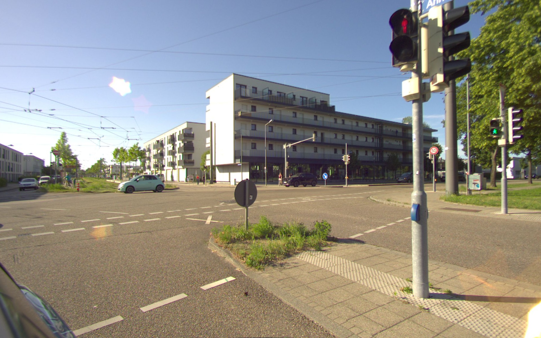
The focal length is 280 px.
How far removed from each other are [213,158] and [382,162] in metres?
35.3

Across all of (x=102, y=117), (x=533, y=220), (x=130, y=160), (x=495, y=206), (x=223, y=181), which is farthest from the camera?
(x=130, y=160)

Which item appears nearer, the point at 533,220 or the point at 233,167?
the point at 533,220

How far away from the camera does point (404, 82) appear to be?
3015 mm

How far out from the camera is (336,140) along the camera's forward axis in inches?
2132

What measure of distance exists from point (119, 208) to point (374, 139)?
57.8 meters

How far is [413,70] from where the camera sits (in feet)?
9.68

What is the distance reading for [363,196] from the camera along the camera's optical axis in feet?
59.3

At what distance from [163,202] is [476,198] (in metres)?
14.2

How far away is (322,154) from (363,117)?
12756mm

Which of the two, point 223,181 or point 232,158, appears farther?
point 223,181

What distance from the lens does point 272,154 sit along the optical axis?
45.6m

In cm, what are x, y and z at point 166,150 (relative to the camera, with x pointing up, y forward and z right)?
(475, 7987, -2824)

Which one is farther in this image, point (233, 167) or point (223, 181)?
point (223, 181)

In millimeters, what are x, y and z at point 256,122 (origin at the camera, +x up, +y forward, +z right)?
(6914, 44064, -1588)

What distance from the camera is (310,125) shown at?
48161mm

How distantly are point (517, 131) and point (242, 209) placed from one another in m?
10.0

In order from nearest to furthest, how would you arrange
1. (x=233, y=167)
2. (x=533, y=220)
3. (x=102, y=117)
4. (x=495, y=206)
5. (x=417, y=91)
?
(x=417, y=91), (x=533, y=220), (x=495, y=206), (x=102, y=117), (x=233, y=167)

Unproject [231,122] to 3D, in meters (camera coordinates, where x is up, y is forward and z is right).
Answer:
(6.72, 42.68, -5.23)

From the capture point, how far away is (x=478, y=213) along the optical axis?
9.03 meters

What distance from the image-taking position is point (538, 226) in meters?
6.72

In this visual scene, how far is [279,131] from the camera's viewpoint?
46.9 m

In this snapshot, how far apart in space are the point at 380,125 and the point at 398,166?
41.0ft
